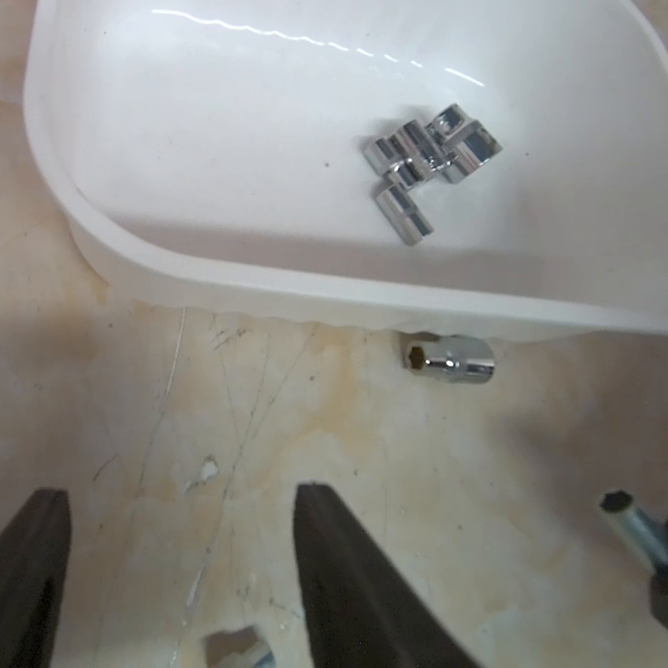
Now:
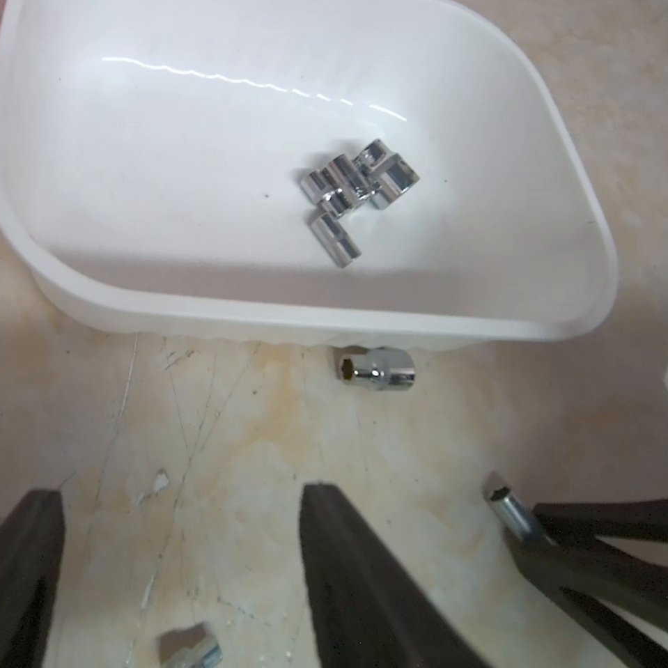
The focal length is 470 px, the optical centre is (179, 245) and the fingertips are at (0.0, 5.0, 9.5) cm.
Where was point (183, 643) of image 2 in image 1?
[233, 647]
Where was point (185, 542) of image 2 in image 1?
[235, 537]
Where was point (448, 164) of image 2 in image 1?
[532, 135]
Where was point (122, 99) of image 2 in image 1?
[171, 56]
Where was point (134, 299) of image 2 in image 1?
[187, 265]
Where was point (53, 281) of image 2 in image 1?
[101, 241]
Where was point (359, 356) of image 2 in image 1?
[430, 344]
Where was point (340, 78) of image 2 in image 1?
[410, 38]
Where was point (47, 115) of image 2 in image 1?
[91, 71]
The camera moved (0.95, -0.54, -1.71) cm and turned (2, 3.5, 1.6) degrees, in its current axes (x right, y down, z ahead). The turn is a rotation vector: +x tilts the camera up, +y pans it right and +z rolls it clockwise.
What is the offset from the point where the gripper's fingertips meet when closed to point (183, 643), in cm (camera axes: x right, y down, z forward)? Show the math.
Match in image 1: (233, 647)
Lens distortion: small
Corrected for the turn = (233, 647) rotated by (-2, -3.5, -1.6) degrees = (217, 672)
Shift in x = 217 - 183 = 34 px
Pixels from centre = 217 - 179 = 38 px
Depth = (focal length × move right - pixels from centre × move ahead) / shift = (470 × 0.95 - 38 × (-1.71)) / 34 = (446.5 - (-64.98)) / 34 = 511.48 / 34 = 15.0 cm
Right of the camera ≈ 0.1 cm
Down from the camera ≈ 11.9 cm
From the fingertips = (right, down, depth) - fingertips = (0.1, 11.9, 15.0) - (0.0, 5.0, 9.5) = (0.1, 6.9, 5.5) cm
Between the fingers? no
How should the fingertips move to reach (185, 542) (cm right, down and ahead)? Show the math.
Match in image 1: (235, 537)
Lens distortion: small
Corrected for the turn = (235, 537) rotated by (-2, -3.5, -1.6) degrees = (215, 557)
Shift in x = 215 - 185 = 30 px
Pixels from centre = 215 - 179 = 36 px
Depth = (focal length × move right - pixels from centre × move ahead) / shift = (470 × 0.95 - 36 × (-1.71)) / 30 = (446.5 - (-61.56)) / 30 = 508.06 / 30 = 16.9 cm
Right of the camera ≈ 0.2 cm
Down from the camera ≈ 10.0 cm
From the fingertips = (right, down, depth) - fingertips = (0.2, 10.0, 16.9) - (0.0, 5.0, 9.5) = (0.2, 5.0, 7.4) cm
Between the fingers? no
